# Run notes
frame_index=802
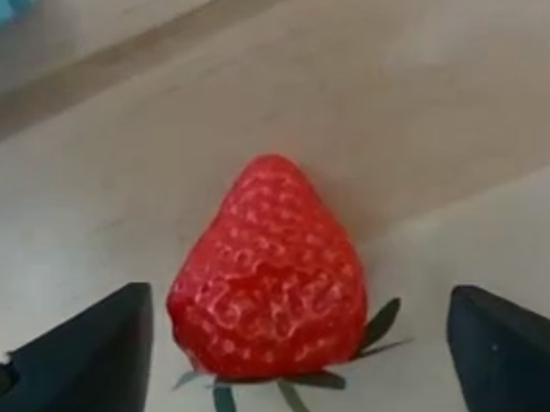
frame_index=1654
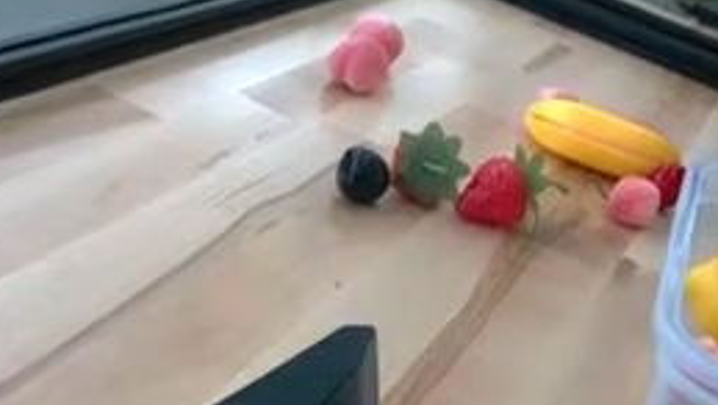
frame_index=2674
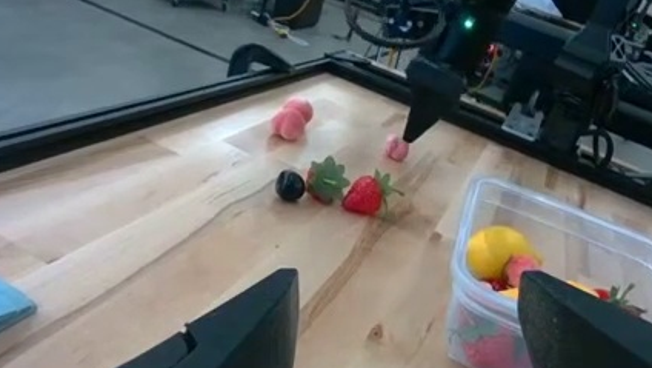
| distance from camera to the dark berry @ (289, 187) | 17.2 inches |
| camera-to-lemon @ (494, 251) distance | 14.8 inches |
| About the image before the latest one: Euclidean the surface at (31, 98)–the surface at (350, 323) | 8.6 inches |
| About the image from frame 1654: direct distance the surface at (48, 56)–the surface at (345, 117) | 6.2 inches |
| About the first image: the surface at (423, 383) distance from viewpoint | 5.7 inches |
